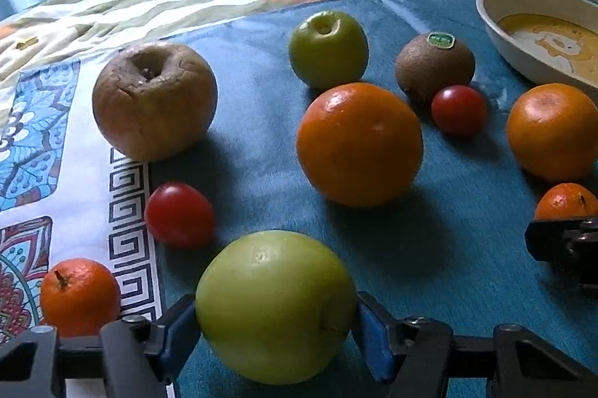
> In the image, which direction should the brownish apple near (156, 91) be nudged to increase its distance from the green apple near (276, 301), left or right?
left
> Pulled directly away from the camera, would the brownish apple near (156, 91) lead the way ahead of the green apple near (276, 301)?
yes
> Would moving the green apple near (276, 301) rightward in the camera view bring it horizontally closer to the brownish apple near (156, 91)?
no
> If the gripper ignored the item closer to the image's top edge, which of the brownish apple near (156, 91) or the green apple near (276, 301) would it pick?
the green apple
